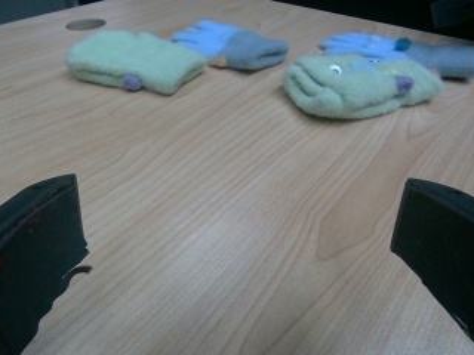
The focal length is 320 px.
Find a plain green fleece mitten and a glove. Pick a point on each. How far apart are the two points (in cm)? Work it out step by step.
Plain green fleece mitten: at (129, 61), depth: about 27.0 cm
Glove: at (234, 48), depth: about 30.3 cm
Gap in the image plane: about 9.4 cm
Depth gap = 30.3 - 27.0 = 3.3 cm
Distance = sqrt(gap in the image plane^2 + depth gap^2) = sqrt(9.4^2 + 3.3^2) = 10.0 cm
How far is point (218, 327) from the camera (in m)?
0.122
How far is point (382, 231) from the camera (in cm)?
15.7
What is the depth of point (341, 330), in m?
0.121
